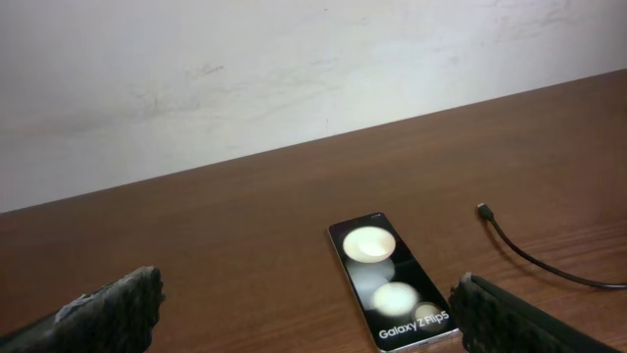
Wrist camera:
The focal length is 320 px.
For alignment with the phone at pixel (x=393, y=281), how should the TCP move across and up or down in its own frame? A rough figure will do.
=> 8 cm to the right, then 15 cm down
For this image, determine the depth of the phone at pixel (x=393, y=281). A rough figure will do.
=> 30 cm
